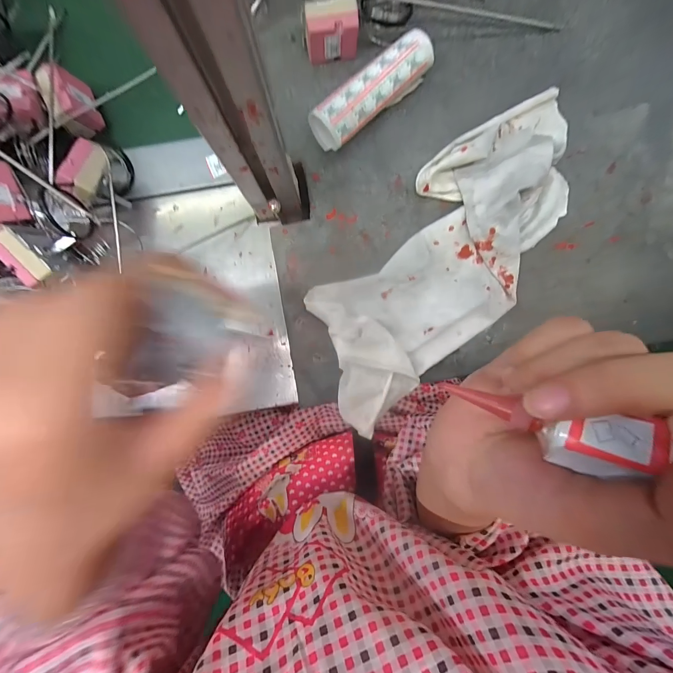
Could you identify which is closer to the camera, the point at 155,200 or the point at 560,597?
the point at 560,597

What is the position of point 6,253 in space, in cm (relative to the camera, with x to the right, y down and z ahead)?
(-25.3, -6.3, 24.6)

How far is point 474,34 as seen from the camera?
0.295m

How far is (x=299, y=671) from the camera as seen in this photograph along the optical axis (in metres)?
0.155

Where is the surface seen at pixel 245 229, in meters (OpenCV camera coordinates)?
(-0.089, -0.104, 0.311)

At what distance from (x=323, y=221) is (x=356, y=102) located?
9.8 cm

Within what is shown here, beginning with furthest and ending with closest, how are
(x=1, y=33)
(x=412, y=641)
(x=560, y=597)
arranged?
(x=1, y=33)
(x=560, y=597)
(x=412, y=641)

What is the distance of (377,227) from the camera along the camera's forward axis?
30.0 centimetres

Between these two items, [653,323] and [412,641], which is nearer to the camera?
[412,641]

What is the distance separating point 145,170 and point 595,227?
1.423 feet

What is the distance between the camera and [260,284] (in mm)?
310

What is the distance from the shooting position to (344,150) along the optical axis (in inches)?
11.72

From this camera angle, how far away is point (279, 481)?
37.3 cm

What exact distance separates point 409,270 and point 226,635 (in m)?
0.279

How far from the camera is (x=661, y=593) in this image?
0.218 m

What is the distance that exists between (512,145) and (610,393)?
11.15 inches

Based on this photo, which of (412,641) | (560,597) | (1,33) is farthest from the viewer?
(1,33)

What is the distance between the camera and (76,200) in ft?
0.858

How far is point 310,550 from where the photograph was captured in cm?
21.8

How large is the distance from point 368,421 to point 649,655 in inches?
8.02

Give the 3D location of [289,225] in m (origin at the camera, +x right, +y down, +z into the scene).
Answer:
(-0.044, -0.103, 0.299)

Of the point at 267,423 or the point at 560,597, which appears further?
the point at 267,423

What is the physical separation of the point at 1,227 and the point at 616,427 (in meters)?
0.384
